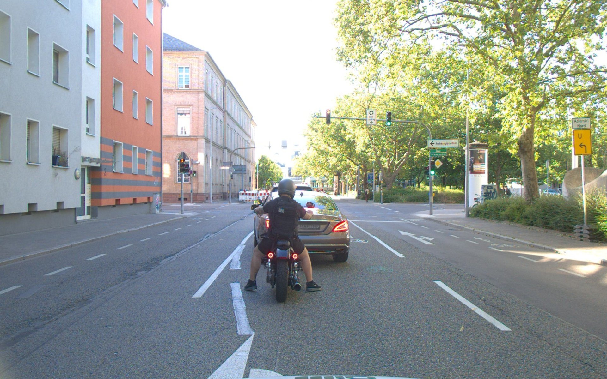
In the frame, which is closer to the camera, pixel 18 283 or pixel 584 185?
pixel 18 283

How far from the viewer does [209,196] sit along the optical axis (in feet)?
167

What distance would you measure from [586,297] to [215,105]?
5024 cm

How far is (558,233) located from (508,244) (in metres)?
2.96

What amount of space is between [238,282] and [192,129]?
136ft

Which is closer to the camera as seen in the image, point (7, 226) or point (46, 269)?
point (46, 269)

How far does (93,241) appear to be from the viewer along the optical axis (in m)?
15.2

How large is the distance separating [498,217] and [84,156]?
700 inches

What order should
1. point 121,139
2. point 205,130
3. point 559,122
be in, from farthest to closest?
point 205,130 > point 121,139 > point 559,122

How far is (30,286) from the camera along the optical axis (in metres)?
8.22

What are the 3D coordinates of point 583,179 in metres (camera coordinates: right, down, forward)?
(10.09, -0.23, 18.74)

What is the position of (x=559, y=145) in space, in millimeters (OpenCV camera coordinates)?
(10621, -1666, 21616)

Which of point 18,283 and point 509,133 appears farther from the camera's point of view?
point 509,133

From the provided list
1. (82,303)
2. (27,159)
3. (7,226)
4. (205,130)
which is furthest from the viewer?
(205,130)

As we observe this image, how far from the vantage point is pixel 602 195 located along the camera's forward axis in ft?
57.0

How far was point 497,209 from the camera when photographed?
912 inches

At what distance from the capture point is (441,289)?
783 cm

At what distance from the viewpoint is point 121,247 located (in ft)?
44.3

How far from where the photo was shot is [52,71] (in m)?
17.3

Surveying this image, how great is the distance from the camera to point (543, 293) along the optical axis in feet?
25.6

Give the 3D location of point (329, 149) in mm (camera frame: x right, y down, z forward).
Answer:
(3121, -5346, 76625)

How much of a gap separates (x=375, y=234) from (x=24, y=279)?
1104cm

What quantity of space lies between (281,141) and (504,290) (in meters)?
44.8
